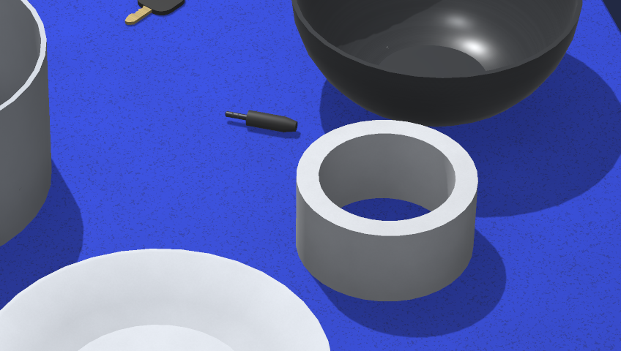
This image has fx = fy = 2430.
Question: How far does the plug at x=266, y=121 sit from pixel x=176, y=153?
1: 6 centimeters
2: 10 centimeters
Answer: 1

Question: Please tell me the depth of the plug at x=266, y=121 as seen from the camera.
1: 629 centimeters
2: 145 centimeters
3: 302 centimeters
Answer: 2

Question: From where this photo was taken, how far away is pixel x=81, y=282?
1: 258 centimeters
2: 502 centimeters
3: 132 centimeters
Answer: 3

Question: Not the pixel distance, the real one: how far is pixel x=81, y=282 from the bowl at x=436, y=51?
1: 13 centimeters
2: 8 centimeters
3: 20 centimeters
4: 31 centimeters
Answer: 4

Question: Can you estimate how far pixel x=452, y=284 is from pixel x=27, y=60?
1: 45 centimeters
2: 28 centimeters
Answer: 2

